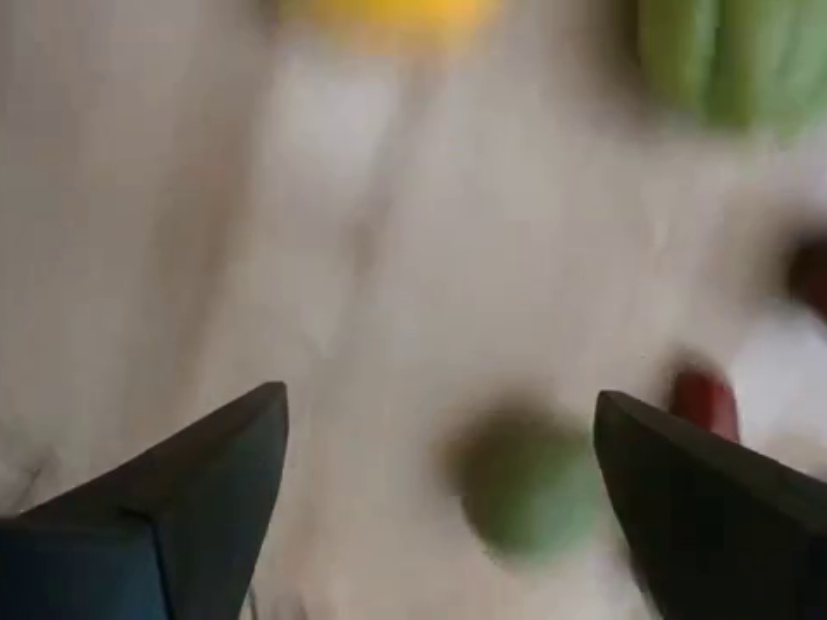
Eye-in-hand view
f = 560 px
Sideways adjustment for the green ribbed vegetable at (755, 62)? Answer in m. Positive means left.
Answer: -0.092
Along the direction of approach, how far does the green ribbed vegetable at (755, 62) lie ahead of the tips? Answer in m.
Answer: 0.078
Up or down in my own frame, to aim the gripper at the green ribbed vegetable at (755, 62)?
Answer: up
